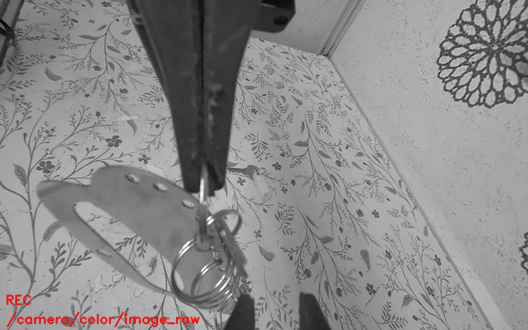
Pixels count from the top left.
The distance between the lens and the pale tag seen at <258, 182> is 41 centimetres.
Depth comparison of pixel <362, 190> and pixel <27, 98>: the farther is pixel <362, 190>.
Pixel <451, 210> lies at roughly 52 centimetres from the camera.
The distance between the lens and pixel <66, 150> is 33 centimetres.
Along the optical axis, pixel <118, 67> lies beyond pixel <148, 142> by 6 centimetres.
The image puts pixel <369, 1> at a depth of 71 centimetres.
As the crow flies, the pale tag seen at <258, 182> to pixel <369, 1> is 63 centimetres.
